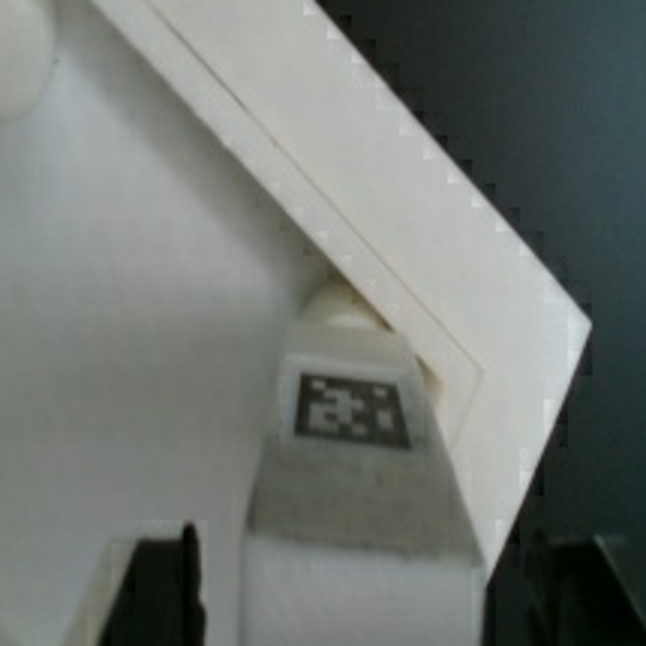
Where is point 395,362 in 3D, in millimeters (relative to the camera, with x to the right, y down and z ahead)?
(15, 5, 101)

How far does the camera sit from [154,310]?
145 mm

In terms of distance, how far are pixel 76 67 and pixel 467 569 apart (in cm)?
13.0

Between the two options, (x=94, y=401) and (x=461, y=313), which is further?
(x=94, y=401)

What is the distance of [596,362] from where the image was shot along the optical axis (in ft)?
0.491

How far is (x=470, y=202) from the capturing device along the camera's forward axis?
4.56 inches

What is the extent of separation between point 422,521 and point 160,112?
0.355 feet

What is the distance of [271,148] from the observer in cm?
11.4

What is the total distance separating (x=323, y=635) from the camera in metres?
0.061

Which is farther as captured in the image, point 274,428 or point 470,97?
point 470,97

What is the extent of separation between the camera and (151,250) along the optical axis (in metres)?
0.143

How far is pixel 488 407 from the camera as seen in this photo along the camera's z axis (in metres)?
0.123

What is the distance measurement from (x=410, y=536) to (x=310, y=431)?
0.021 metres

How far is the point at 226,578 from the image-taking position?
156 mm

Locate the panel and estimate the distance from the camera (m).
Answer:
(172, 323), 0.146 m

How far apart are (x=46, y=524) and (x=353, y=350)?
0.112 metres

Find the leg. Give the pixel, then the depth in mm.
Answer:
[359, 443], 75 mm

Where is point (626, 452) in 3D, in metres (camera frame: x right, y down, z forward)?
(0.099, 0.024, 0.153)

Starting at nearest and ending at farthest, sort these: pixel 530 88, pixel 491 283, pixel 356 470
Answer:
pixel 356 470, pixel 491 283, pixel 530 88
